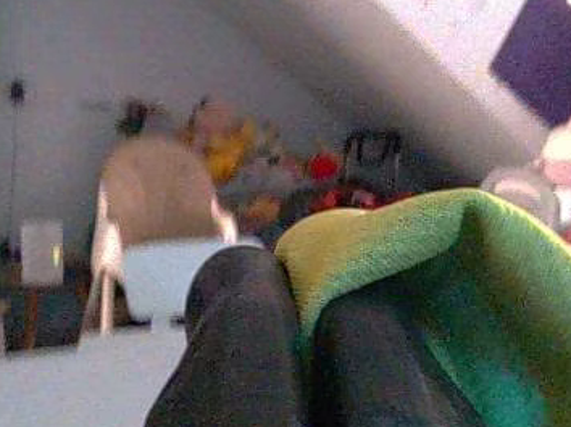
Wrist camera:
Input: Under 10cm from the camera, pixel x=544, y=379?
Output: Yes.
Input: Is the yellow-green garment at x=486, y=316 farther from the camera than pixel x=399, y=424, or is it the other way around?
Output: yellow-green garment at x=486, y=316
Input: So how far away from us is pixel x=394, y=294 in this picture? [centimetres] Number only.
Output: 8.5
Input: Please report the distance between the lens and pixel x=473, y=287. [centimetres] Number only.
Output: 8.5
